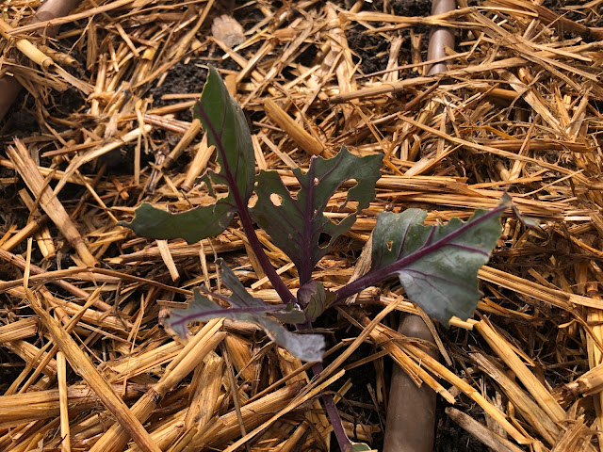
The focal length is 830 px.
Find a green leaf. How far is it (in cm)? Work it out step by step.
Pixel: (229, 171)
Opposite edges: (182, 237), (238, 105)
Size in pixels = sqrt((238 - 182)**2 + (237 - 105)**2) = 143 px
Actual size ~ 5.4 cm
Distance from the camera = focal length * actual size / size in pixels = 830 * 5.4 / 143 = 31.3 cm
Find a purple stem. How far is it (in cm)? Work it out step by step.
Pixel: (247, 218)
Opposite edges: (198, 104), (285, 301)
Size in pixels = sqrt((285 - 198)**2 + (301 - 104)**2) = 215 px
Actual size ~ 8.8 cm
Distance from the camera = focal length * actual size / size in pixels = 830 * 8.8 / 215 = 34.0 cm
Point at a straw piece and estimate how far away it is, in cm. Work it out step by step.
Pixel: (48, 200)
Opposite edges: (11, 146), (92, 266)
Size in pixels = sqrt((92 - 11)**2 + (266 - 146)**2) = 145 px
Actual size ~ 7.5 cm
Distance from the camera = focal length * actual size / size in pixels = 830 * 7.5 / 145 = 42.9 cm
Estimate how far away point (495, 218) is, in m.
0.287
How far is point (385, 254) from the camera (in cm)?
32.7
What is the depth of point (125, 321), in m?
0.382
